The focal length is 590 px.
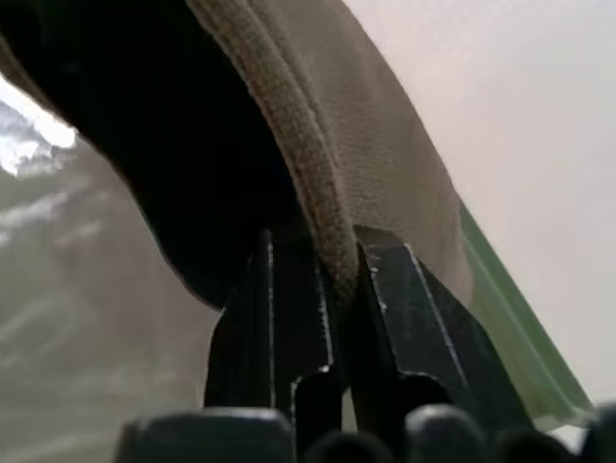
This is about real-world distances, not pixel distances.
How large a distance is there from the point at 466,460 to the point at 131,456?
0.03 m

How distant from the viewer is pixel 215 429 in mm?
58

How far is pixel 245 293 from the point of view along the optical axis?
0.08 metres

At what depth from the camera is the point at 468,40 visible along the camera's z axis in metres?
0.58

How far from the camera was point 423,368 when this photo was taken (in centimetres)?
6.7

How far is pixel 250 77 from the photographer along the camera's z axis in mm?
79

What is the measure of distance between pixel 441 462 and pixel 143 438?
29 millimetres

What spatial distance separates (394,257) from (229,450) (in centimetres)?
3.7

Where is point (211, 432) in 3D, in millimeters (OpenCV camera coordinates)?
(-10, 20, 58)

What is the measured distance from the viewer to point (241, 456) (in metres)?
0.06

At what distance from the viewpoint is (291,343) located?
67 millimetres

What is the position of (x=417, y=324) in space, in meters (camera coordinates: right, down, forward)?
(0.013, 0.011, 0.072)

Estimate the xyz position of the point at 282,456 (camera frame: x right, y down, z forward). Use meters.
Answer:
(-0.002, 0.022, 0.057)

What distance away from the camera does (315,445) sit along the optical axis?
2.43 inches

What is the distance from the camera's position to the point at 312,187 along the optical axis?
81 millimetres
